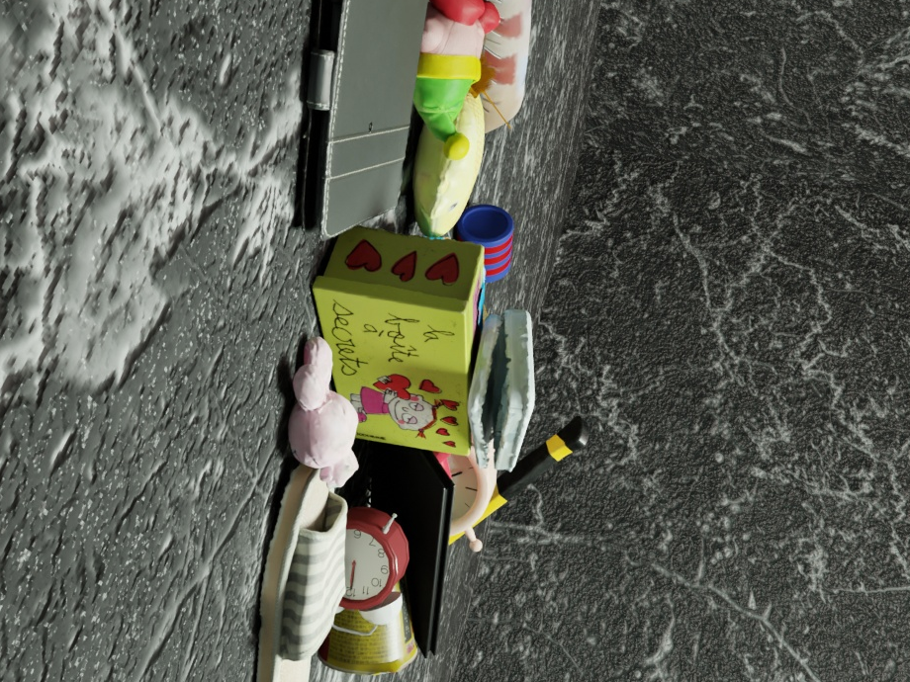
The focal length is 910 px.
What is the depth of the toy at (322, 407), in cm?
67.8
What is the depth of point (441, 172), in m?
0.88
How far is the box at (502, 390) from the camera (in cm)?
80.6
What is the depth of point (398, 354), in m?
0.72
